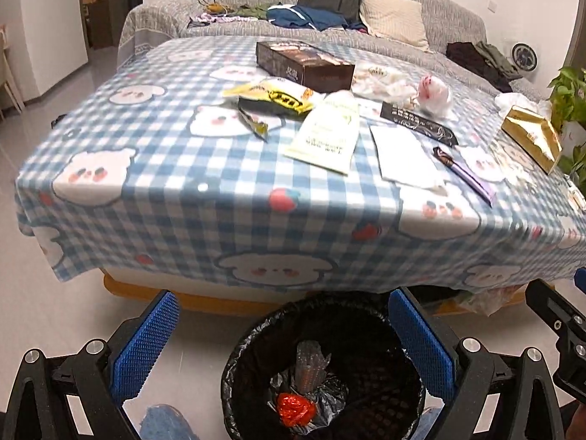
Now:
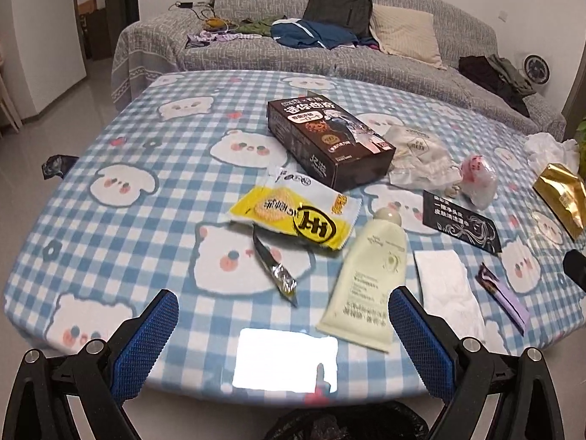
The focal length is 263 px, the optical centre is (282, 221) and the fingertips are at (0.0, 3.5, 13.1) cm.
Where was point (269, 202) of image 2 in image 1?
[252, 88]
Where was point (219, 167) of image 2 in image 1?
[215, 81]
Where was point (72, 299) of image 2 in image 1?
[85, 154]
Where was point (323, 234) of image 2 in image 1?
[291, 104]
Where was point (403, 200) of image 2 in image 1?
[363, 103]
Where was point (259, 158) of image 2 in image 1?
[248, 77]
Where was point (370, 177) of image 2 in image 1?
[335, 87]
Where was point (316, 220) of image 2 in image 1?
[287, 99]
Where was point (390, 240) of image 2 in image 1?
[344, 104]
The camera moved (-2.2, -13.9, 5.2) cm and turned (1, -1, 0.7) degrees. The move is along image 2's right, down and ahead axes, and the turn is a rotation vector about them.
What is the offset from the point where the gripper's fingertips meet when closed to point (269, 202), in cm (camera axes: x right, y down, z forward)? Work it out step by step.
Same point in image 1: (252, 88)
Lens distortion: too large to triangulate
Depth ≈ 23.9 cm
Right of the camera = (x - centre x) · depth / focal length = (269 - 282) · 23.9 / 263 = -1.2 cm
Down from the camera = (y - centre y) · depth / focal length = (202 - 221) · 23.9 / 263 = -1.7 cm
Offset = (right, down, depth) - fingertips = (-1.2, -1.7, 23.9) - (0.0, 3.5, 13.1) = (-1.2, -5.2, 10.8) cm
Between the fingers? no
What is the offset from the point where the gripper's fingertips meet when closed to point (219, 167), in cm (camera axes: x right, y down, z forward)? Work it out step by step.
Same point in image 1: (215, 81)
Lens distortion: too large to triangulate
Depth ≈ 29.8 cm
Right of the camera ≈ -7.4 cm
Down from the camera ≈ -6.3 cm
Offset = (right, down, depth) - fingertips = (-7.4, -6.3, 29.8) - (0.0, 3.5, 13.1) = (-7.4, -9.8, 16.7) cm
Between the fingers? no
